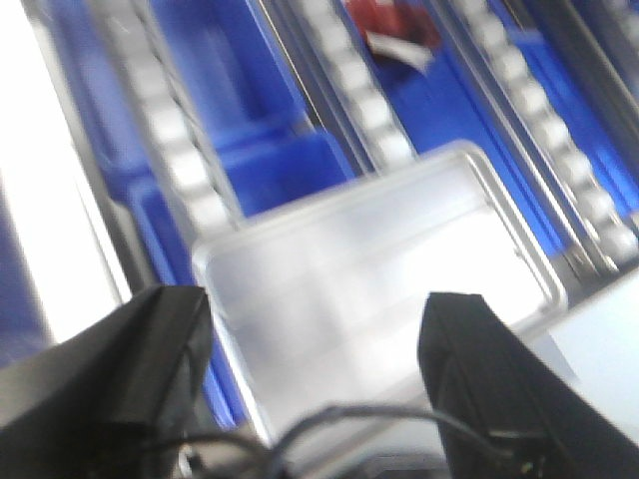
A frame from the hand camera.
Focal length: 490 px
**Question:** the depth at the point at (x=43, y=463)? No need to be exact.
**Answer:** about 61 millimeters

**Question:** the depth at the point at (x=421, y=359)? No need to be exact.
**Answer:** about 112 millimeters

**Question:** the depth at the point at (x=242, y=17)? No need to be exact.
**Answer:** about 731 millimeters

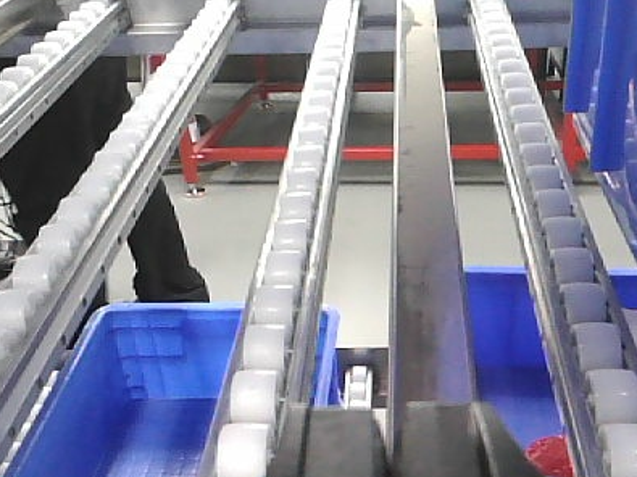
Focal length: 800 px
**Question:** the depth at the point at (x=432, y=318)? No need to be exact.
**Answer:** about 391 millimeters

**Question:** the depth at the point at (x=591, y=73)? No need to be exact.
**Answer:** about 565 millimeters

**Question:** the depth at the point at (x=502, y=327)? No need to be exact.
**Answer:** about 1026 millimeters

